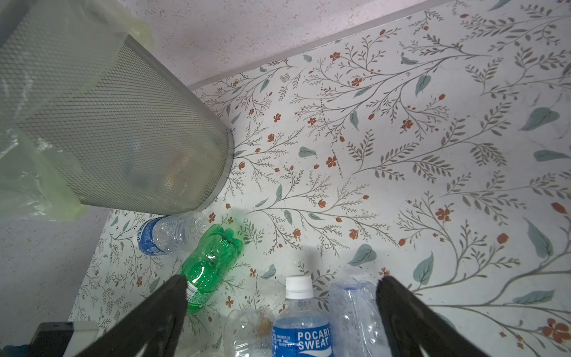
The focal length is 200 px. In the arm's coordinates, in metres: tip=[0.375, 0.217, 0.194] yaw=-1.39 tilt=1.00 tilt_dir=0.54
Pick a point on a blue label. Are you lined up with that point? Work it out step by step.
Blue label: pixel (294, 342)
Where the gripper would land if it went straight down: (354, 282)
Error right in the picture: about -0.052 m
Error up in the picture: about -0.049 m
Picture right, in the arm's axes = (cos(yaw), sin(yaw)) = (cos(-1.39), sin(-1.39)) = (0.180, -0.984)
Picture up, in the arm's axes = (-sin(yaw), cos(yaw)) = (0.984, 0.180)
Move = error right * picture right + error up * picture up = -0.052 * (0.180, -0.984) + (-0.049) * (0.984, 0.180) = (-0.058, 0.042) m
Goal = tip + move = (0.375, 0.217) + (-0.058, 0.042) = (0.317, 0.259) m
Distance to move = sqrt((-0.058)^2 + 0.042^2) = 0.072 m
Lined up (within 0.02 m)? 0.072 >= 0.02, so no
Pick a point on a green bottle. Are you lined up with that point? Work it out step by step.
Green bottle: pixel (211, 261)
Where the gripper would land if it went straight down: (354, 282)
Error right in the picture: about -0.191 m
Error up in the picture: about 0.022 m
Picture right, in the arm's axes = (cos(yaw), sin(yaw)) = (cos(-1.39), sin(-1.39)) = (0.180, -0.984)
Picture up, in the arm's axes = (-sin(yaw), cos(yaw)) = (0.984, 0.180)
Move = error right * picture right + error up * picture up = -0.191 * (0.180, -0.984) + 0.022 * (0.984, 0.180) = (-0.013, 0.192) m
Goal = tip + move = (0.375, 0.217) + (-0.013, 0.192) = (0.362, 0.409) m
Distance to move = sqrt((-0.013)^2 + 0.192^2) = 0.192 m
Lined up (within 0.02 m)? 0.192 >= 0.02, so no
